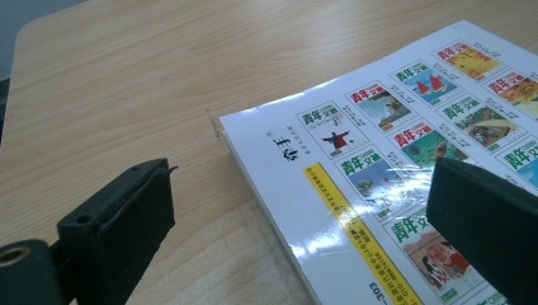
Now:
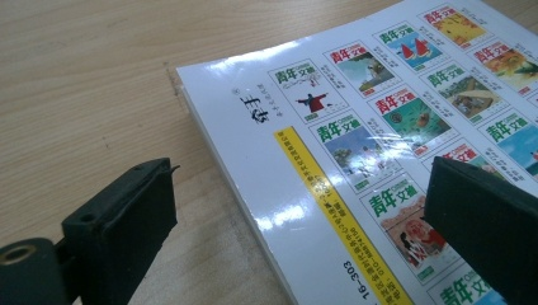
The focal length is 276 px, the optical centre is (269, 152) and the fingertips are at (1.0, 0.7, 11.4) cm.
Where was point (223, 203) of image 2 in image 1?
[262, 232]
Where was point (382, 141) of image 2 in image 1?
[402, 172]
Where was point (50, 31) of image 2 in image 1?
[116, 88]
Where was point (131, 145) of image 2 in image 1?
[182, 182]
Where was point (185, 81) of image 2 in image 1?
[227, 128]
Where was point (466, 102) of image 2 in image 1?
[482, 132]
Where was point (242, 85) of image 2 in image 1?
[275, 128]
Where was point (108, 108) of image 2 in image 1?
[162, 151]
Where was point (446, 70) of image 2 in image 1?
[461, 102]
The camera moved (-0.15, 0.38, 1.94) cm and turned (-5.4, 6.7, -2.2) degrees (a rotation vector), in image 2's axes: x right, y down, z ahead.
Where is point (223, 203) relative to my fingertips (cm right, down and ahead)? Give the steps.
Same point in image 1: (262, 232)
Lens distortion: small
With the camera's turn undone = (262, 232) rotated by (5.4, -6.7, 2.2) degrees = (227, 204)
Shift in x = 227 - 223 = 4 px, too small to triangulate
Depth by eye ≈ 12.5 cm
Right of the camera = (x - centre x) * depth / focal length = (223 - 269) * 12.5 / 276 = -2.1 cm
Down from the camera = (y - centre y) * depth / focal length = (203 - 152) * 12.5 / 276 = 2.3 cm
From the fingertips = (right, down, depth) - fingertips = (-2.1, 2.3, 12.5) - (1.0, 0.7, 11.4) = (-3.1, 1.6, 1.1) cm
Between the fingers? no
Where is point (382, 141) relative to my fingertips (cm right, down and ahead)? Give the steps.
Same point in image 1: (402, 172)
Lens distortion: small
With the camera's turn undone = (402, 172) rotated by (5.4, -6.7, 2.2) degrees = (364, 150)
Shift in x = 364 - 382 = -18 px
Pixels from centre = 364 - 269 = 95 px
Depth = (focal length * move right - pixels from centre * move ahead) / shift = (276 * (-0.15) - 95 * 1.94) / (-18) = (-41.4 - 184.3) / (-18) = -225.7 / (-18) = 12.5 cm
Right of the camera = (x - centre x) * depth / focal length = (382 - 269) * 12.5 / 276 = 5.1 cm
Down from the camera = (y - centre y) * depth / focal length = (141 - 152) * 12.5 / 276 = -0.5 cm
From the fingertips = (right, down, depth) - fingertips = (5.1, -0.5, 12.5) - (1.0, 0.7, 11.4) = (4.1, -1.2, 1.1) cm
Between the fingers? maybe
